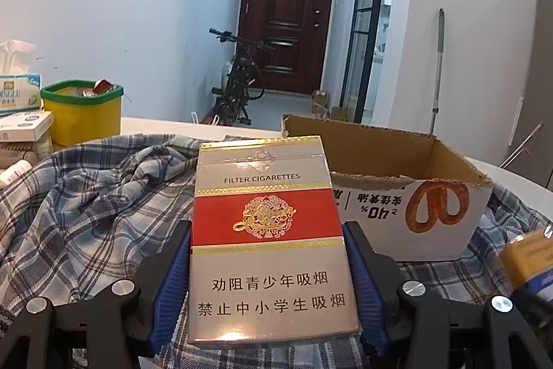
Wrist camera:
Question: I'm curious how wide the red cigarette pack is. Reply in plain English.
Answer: Maybe 5.4 cm.

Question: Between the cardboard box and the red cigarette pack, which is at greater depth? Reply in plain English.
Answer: It's the cardboard box.

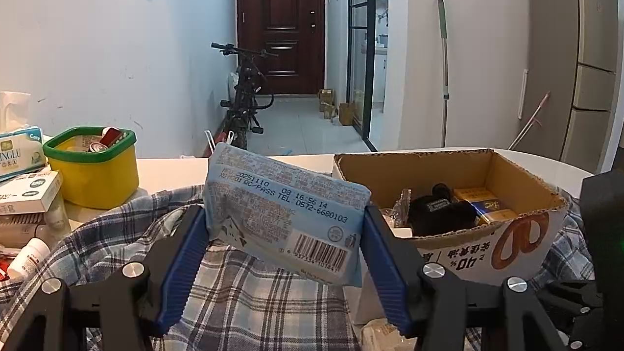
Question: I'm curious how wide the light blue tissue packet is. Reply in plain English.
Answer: Maybe 3.9 cm.

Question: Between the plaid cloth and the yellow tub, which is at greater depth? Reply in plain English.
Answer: It's the yellow tub.

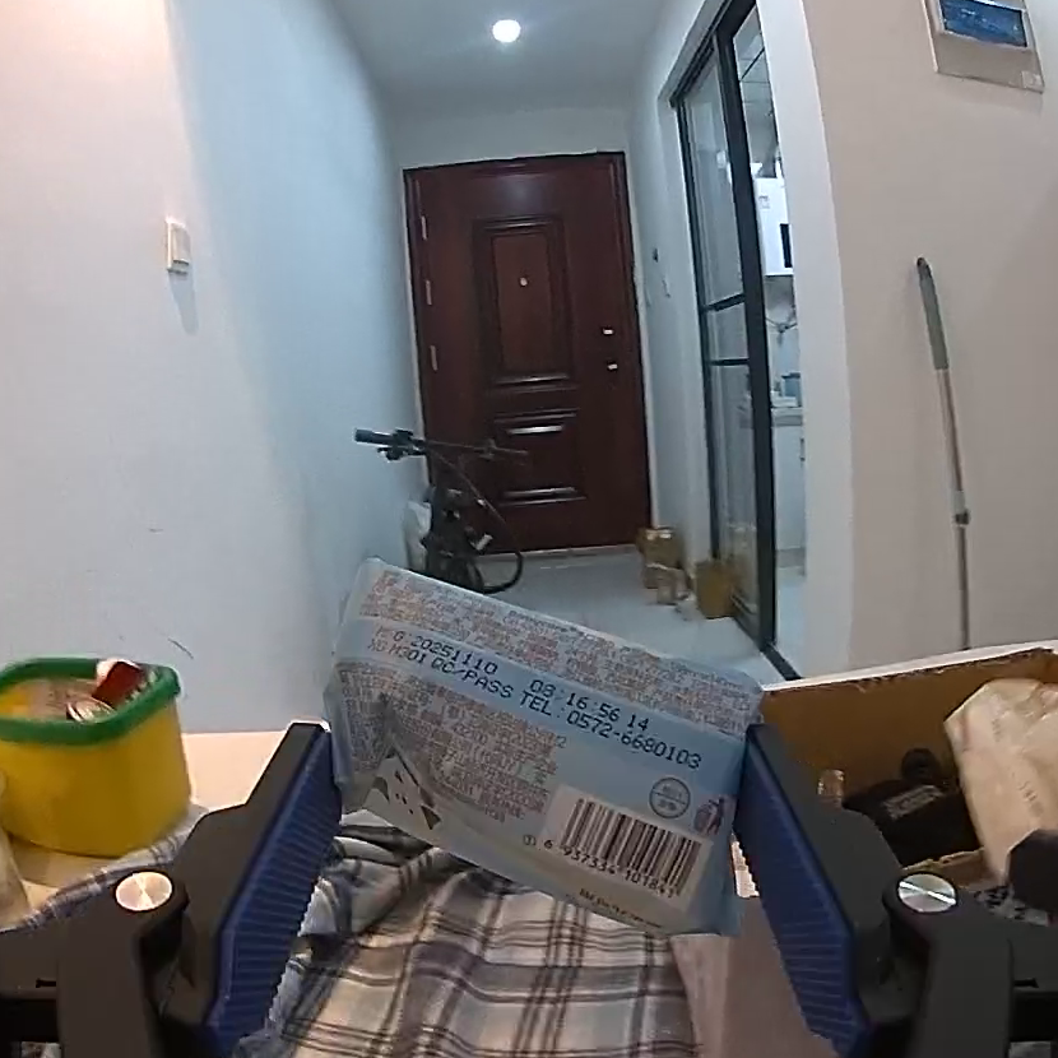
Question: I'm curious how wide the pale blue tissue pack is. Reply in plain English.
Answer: Maybe 3.8 cm.

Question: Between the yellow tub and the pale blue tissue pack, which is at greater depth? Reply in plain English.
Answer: It's the yellow tub.

